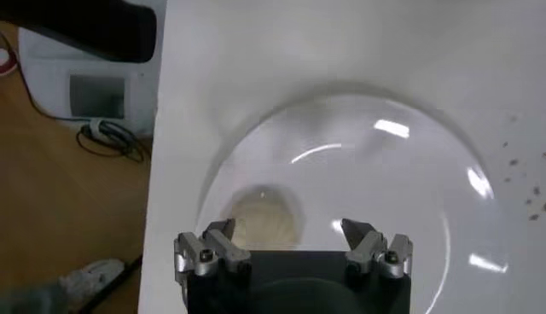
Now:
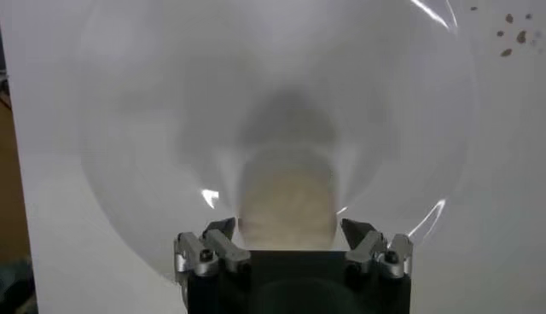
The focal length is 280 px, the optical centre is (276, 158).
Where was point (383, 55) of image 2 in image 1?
[433, 207]
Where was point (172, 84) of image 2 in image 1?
[268, 209]
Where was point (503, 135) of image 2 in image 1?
[530, 283]
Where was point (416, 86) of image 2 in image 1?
[457, 235]
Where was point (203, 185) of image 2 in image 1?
hidden
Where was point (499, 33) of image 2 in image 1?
[528, 201]
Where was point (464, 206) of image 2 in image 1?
out of view
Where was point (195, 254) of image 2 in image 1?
on the gripper
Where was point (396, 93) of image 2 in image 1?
[440, 238]
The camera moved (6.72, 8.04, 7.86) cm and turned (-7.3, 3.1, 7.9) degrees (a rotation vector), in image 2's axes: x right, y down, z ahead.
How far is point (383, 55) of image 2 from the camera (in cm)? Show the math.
Match in image 1: (433, 207)
Lens distortion: small
Corrected for the turn = (433, 207) rotated by (7.3, -3.1, -7.9) degrees = (415, 150)
Disparity in y = 150 - 55 = 95 px
Pixels from centre = 150 - 158 = -8 px
Depth = (focal length · move down - pixels from centre · move ahead) / disparity = (280 · 8.04 - (-8) · 7.86) / 95 = (2251.2 - (-62.88)) / 95 = 2314.08 / 95 = 24.4 cm
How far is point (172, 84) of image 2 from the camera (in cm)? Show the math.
Match in image 1: (268, 209)
Lens distortion: small
Corrected for the turn = (268, 209) rotated by (7.3, -3.1, -7.9) degrees = (258, 175)
Disparity in y = 175 - 84 = 91 px
Pixels from centre = 175 - 158 = 17 px
Depth = (focal length · move down - pixels from centre · move ahead) / disparity = (280 · 8.04 - 17 · 7.86) / 91 = (2251.2 - 133.62) / 91 = 2117.58 / 91 = 23.3 cm
